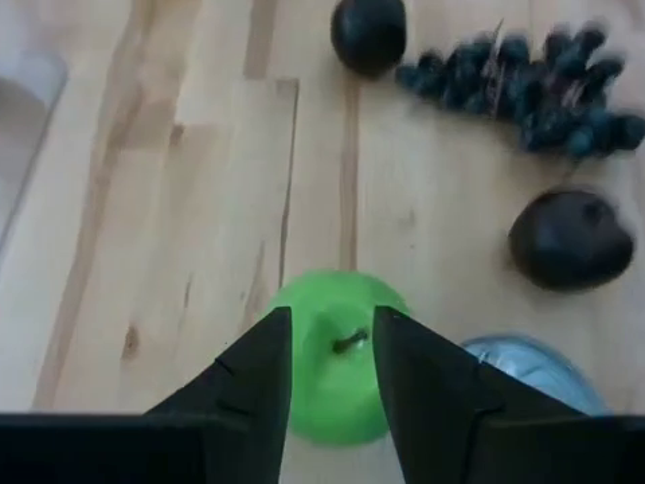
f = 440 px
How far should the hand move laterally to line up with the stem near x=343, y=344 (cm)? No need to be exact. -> right 1 centimetre
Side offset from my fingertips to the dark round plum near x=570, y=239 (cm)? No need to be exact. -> right 13 centimetres
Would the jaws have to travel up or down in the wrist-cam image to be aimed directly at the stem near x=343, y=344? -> down
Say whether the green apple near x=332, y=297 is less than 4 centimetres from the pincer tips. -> no
